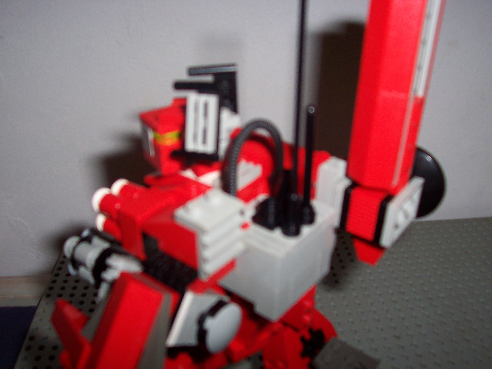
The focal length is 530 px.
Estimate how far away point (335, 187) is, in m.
0.18
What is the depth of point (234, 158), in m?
0.17
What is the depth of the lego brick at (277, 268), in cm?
18.4
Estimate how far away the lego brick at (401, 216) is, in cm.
18.6
